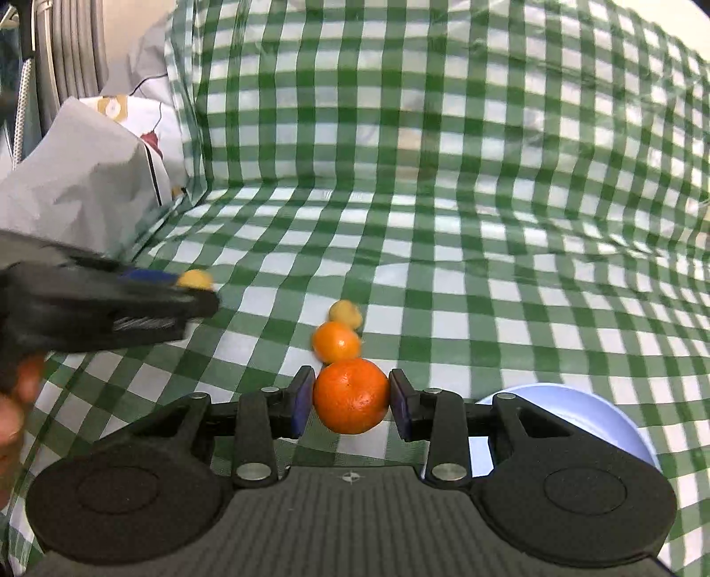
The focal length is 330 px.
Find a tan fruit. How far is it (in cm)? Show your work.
Location: (345, 312)
Edge pixels: (330, 308), (362, 320)
Size in pixels = sqrt((362 - 330)**2 + (320 - 308)**2) = 34 px
Actual size ~ 3.1 cm
Distance = focal length * actual size / size in pixels = 330 * 3.1 / 34 = 30.1 cm
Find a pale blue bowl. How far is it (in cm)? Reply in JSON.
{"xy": [599, 422], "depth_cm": 19.6}
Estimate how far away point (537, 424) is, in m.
0.075
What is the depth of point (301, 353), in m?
0.282
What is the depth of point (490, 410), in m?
0.090
